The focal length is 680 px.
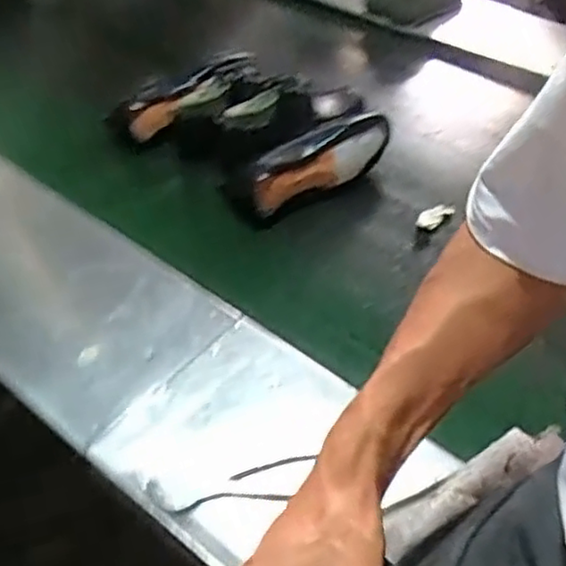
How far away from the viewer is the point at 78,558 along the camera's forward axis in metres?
1.349

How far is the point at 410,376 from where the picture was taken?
40.5 centimetres

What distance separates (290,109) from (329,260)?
28.7 cm

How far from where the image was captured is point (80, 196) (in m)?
1.053

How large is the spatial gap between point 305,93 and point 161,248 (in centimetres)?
35.7

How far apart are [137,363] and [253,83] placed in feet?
1.695

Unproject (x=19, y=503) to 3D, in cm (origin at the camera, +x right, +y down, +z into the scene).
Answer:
(-48.0, 40.0, 131.5)

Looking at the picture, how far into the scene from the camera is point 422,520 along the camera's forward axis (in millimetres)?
565

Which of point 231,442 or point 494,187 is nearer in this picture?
point 494,187

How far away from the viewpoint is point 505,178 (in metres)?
0.394

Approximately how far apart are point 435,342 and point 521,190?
0.344ft

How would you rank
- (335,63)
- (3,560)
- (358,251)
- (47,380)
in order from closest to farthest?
(47,380) < (358,251) < (3,560) < (335,63)

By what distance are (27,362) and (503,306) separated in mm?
547

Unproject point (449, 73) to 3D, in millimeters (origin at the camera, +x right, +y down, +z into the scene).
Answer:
(326, -411, 1292)

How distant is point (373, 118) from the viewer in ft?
3.286

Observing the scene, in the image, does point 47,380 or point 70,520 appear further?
point 70,520

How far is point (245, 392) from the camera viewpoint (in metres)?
0.744

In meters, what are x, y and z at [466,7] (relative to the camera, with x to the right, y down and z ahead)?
(0.421, -0.634, 1.504)

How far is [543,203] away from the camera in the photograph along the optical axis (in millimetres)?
379

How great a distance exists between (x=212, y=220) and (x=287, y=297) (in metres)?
0.176

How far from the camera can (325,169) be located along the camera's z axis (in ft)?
3.204

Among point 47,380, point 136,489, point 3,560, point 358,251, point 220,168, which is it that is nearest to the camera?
point 136,489
